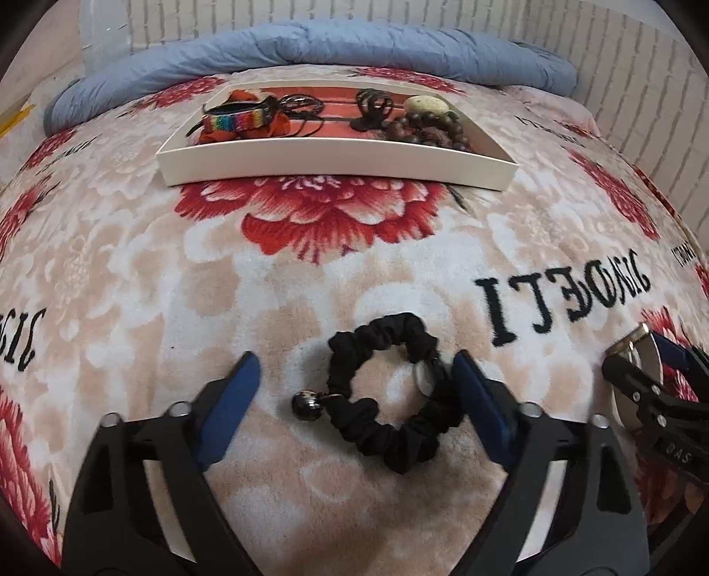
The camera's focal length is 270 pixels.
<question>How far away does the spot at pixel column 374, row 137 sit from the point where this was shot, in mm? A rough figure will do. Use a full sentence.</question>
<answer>The camera is separated from the spot at pixel column 374, row 137 by 267 mm.</answer>
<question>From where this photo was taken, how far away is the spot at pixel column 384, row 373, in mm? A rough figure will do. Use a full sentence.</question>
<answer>From the lens, the spot at pixel column 384, row 373 is about 119 mm away.</answer>
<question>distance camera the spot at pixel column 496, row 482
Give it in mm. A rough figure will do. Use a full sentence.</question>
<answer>In this image, the depth of the spot at pixel column 496, row 482 is roughly 84 mm.</answer>
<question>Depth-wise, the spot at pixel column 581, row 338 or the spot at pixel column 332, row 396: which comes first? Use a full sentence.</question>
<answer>In this photo, of the spot at pixel column 581, row 338 and the spot at pixel column 332, row 396, the one closer to the camera is the spot at pixel column 332, row 396.</answer>
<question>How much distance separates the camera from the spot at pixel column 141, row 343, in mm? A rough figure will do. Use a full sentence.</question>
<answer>The spot at pixel column 141, row 343 has a depth from the camera of 113 mm.</answer>
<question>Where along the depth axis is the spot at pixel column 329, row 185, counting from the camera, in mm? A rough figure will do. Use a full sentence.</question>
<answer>The spot at pixel column 329, row 185 sits 207 mm from the camera.</answer>
